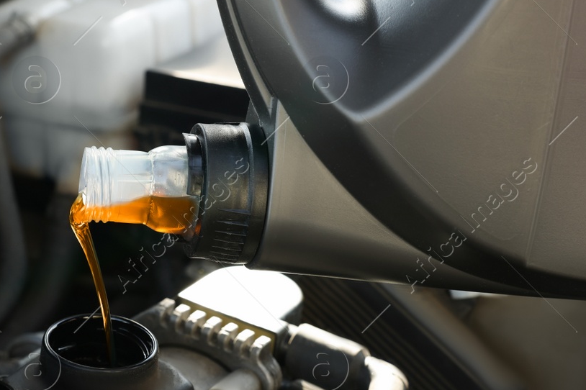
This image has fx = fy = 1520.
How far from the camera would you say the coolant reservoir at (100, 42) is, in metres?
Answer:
Close to 0.890 metres.
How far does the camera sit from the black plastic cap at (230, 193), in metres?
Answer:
I'd estimate 0.570 metres.
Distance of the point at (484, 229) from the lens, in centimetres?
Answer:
About 57.9 centimetres.
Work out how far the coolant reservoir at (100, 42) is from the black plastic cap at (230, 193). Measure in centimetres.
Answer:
approx 34.0 centimetres
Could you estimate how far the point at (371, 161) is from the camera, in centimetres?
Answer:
Around 56.8 centimetres.
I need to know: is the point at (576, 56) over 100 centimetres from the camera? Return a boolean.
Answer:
false
